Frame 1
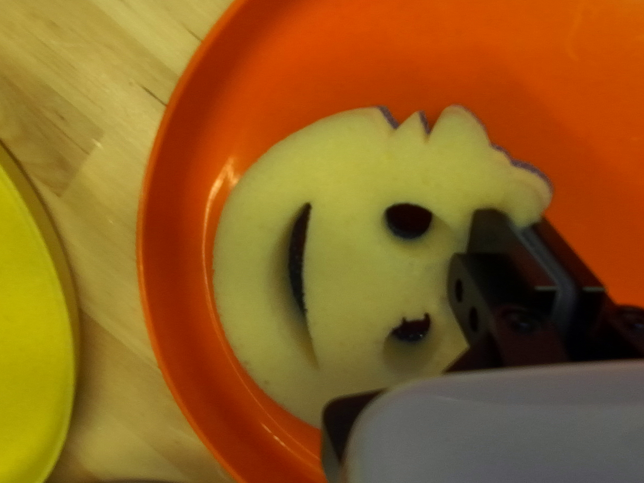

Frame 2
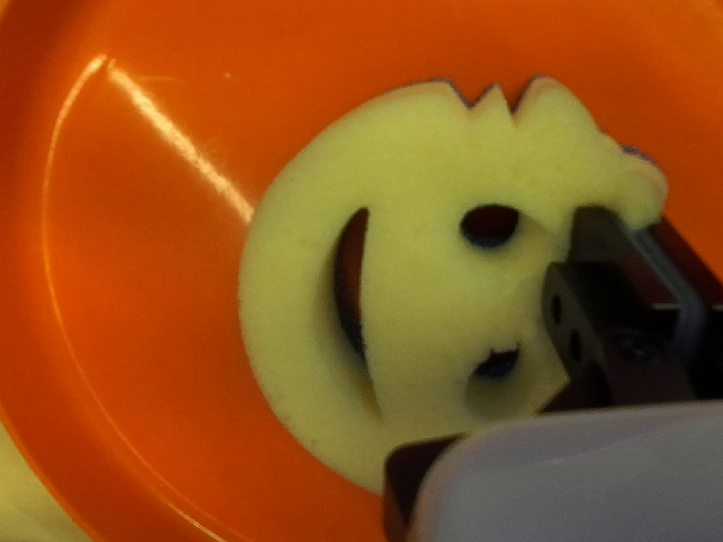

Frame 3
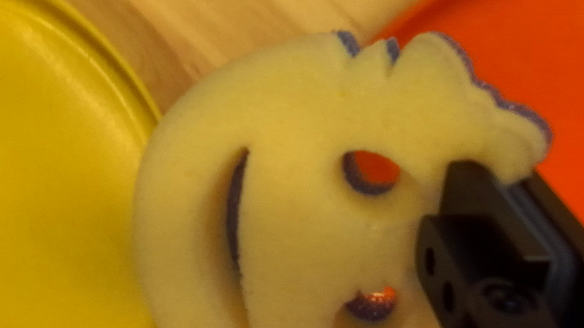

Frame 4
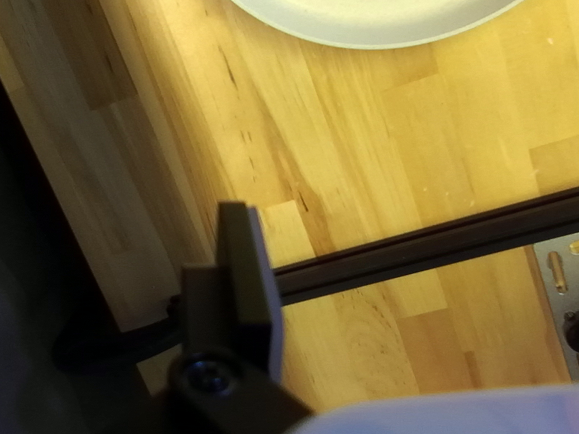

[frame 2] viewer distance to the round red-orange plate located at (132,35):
188mm
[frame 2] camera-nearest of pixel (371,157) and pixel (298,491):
Pixel (371,157)
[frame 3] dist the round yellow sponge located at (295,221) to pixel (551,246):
57mm
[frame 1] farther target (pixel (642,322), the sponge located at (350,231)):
The sponge located at (350,231)
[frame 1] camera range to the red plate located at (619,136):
185mm
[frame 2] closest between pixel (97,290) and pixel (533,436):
Pixel (533,436)
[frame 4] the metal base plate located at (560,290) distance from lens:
512mm
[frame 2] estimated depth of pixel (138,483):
235mm
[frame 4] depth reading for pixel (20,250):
638mm
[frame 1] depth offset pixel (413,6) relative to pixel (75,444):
-77mm
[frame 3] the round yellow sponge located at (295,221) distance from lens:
162mm
